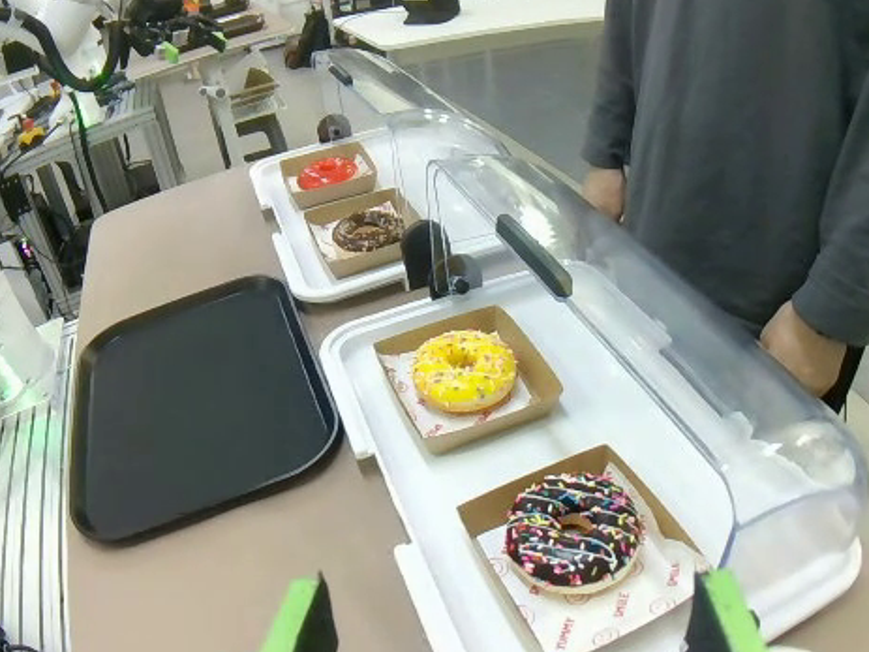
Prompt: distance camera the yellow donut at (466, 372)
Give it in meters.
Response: Approximately 0.581 meters.

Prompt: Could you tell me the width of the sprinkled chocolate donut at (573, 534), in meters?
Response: Approximately 0.093 meters.

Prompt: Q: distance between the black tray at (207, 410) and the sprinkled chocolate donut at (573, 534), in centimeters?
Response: Approximately 38.4 centimeters.

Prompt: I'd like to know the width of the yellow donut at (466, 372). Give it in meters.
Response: Approximately 0.089 meters.

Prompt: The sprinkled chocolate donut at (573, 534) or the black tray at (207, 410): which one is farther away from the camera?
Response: The black tray.

